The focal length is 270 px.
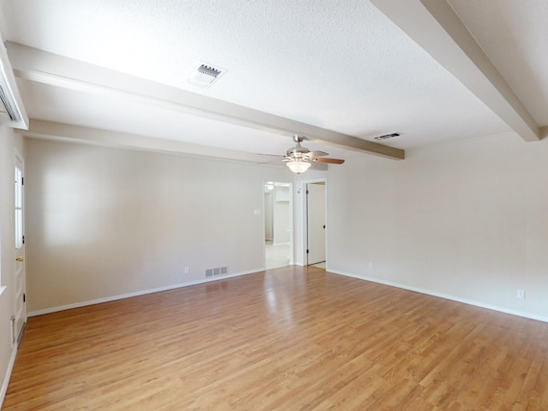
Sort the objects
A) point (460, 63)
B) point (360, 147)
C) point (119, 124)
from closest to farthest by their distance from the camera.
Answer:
point (460, 63) → point (119, 124) → point (360, 147)

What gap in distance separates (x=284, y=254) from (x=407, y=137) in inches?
211

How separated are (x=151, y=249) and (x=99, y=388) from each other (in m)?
2.66

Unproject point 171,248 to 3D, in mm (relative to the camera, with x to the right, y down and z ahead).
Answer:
(-1840, 780, 4916)

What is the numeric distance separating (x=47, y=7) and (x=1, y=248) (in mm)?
1978

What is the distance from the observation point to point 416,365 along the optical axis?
8.44 feet

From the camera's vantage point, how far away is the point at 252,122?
2.86 metres

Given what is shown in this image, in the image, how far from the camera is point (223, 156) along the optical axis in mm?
4822

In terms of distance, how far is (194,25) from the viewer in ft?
5.02

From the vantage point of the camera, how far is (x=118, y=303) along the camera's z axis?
13.7 ft

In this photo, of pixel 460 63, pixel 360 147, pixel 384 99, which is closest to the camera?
pixel 460 63

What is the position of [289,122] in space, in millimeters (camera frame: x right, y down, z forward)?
(174, -946, 3144)

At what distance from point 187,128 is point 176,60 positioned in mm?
1728

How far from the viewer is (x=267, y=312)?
3854 millimetres

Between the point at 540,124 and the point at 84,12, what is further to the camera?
the point at 540,124

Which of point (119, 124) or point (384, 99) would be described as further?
point (119, 124)

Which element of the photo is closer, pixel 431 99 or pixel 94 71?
pixel 94 71

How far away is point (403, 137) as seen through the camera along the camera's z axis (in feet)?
13.2

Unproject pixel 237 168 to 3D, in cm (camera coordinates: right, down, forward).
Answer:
(-78, -78, 584)

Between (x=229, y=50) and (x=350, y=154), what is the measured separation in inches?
156

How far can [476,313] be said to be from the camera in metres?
3.86

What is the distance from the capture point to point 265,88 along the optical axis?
7.65ft

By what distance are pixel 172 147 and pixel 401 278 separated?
178 inches
